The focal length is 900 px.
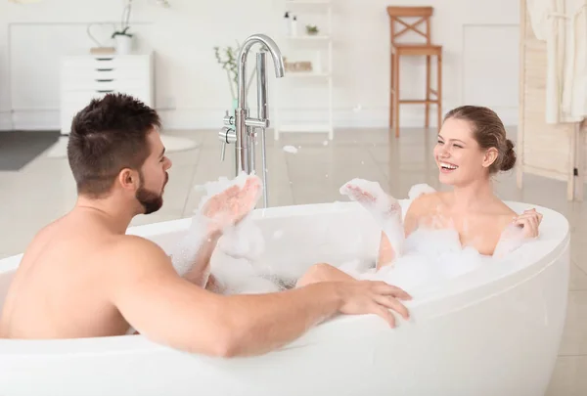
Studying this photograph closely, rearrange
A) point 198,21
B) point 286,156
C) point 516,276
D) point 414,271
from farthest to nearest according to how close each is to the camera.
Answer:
1. point 198,21
2. point 286,156
3. point 414,271
4. point 516,276

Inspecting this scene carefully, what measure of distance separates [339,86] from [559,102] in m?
3.10

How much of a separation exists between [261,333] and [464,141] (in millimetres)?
1070

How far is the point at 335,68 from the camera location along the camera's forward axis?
737cm

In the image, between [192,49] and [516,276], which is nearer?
[516,276]

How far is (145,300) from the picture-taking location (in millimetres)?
1450

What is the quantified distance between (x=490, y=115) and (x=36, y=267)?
4.25ft

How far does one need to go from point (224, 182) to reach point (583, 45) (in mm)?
2884

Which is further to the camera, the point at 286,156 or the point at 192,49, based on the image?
the point at 192,49

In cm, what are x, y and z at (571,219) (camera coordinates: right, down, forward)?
(132, 10, 428)

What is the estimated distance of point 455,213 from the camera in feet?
8.08

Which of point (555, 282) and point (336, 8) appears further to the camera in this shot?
point (336, 8)

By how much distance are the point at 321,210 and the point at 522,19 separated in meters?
2.76

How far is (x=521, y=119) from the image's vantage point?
5.02 metres

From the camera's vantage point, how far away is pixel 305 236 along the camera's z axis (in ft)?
8.52

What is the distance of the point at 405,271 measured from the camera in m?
2.40

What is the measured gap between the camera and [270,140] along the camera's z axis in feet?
22.5

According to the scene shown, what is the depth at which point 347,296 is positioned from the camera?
5.36 feet

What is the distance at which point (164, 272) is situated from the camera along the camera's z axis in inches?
57.9

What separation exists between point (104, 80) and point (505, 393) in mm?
5374

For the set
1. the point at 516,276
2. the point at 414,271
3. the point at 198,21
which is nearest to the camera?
the point at 516,276

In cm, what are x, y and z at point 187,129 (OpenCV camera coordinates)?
(-87, -56, 738)

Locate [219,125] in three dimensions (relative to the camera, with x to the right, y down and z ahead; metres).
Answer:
(-0.61, -0.59, 7.40)
